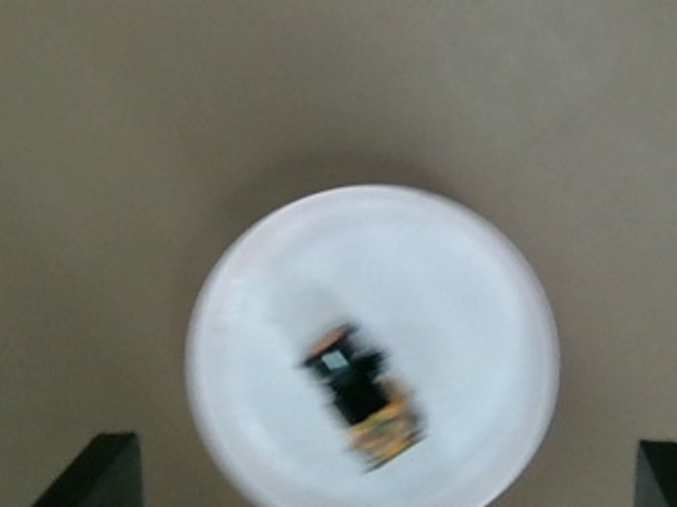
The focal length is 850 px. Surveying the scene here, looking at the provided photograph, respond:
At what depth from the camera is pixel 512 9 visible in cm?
41.2

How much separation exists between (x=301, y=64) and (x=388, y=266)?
0.114 metres

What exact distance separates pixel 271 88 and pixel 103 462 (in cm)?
31.6

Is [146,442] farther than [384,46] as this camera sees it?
Yes

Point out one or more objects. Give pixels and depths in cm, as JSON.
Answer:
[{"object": "orange switch", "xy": [360, 403], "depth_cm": 42.6}]

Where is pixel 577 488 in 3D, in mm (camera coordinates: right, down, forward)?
(127, 124, 448)

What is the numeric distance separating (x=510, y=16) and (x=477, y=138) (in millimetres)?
65

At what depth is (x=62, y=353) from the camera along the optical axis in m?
0.480

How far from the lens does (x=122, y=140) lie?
1.495ft

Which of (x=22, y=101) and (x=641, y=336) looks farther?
(x=22, y=101)

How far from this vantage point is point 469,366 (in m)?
0.442

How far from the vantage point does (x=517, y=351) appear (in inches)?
17.03

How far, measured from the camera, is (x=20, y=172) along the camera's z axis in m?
0.467

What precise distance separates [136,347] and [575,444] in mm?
238

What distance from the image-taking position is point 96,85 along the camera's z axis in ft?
1.487

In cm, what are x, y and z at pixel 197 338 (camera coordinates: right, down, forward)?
(-7.1, 4.2, 45.2)

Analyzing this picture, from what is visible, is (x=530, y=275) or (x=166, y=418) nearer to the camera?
(x=530, y=275)

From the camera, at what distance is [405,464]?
45.4 centimetres
